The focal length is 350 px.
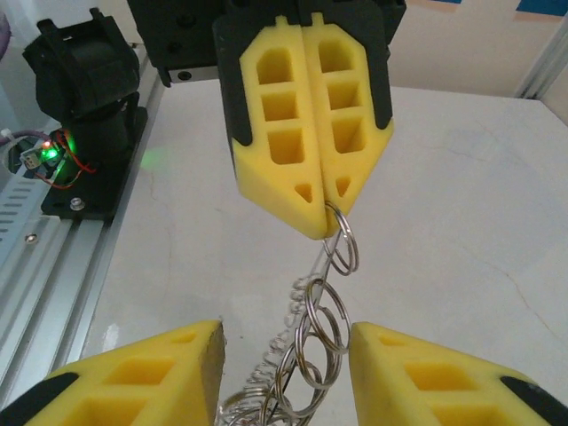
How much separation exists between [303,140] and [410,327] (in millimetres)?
271

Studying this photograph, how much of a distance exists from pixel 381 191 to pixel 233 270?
21.6 centimetres

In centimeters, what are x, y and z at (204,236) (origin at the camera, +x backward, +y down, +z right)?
(-35.7, 2.4, -7.9)

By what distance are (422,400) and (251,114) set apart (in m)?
0.081

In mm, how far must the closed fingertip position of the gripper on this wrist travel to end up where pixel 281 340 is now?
211

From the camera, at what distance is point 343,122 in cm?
10.7

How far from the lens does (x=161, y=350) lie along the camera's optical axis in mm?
73

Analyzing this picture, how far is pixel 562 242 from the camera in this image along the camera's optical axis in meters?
0.417

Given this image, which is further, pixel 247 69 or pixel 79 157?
pixel 79 157

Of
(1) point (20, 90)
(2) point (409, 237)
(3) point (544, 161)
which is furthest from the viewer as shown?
(3) point (544, 161)

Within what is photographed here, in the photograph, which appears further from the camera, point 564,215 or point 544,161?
point 544,161

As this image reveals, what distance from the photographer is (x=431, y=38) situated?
0.644 meters

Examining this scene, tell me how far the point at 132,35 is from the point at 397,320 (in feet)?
2.042

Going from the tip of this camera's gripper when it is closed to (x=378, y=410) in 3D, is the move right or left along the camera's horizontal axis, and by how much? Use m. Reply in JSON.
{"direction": "right", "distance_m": 0.018}

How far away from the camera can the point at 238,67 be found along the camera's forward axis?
10.1 centimetres

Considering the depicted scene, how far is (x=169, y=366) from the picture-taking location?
0.232 feet

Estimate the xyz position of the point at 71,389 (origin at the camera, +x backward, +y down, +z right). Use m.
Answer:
(-0.060, 0.030, -0.036)

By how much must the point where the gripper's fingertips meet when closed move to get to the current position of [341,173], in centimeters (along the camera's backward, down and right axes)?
(-1.2, -4.6, 1.7)

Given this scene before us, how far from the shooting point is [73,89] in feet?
1.003

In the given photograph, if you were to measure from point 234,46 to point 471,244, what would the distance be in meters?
0.384

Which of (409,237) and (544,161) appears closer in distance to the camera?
(409,237)

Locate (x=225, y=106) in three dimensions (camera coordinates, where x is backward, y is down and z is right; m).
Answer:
(-0.102, -0.031, -0.016)

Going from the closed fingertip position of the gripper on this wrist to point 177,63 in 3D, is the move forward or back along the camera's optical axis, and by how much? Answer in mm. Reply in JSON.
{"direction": "forward", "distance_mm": 42}

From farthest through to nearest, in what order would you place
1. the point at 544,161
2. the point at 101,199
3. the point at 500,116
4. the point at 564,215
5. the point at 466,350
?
the point at 500,116 > the point at 544,161 > the point at 564,215 > the point at 101,199 > the point at 466,350

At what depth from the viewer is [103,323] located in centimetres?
28.4

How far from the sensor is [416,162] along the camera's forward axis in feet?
1.600

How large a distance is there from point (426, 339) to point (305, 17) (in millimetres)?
296
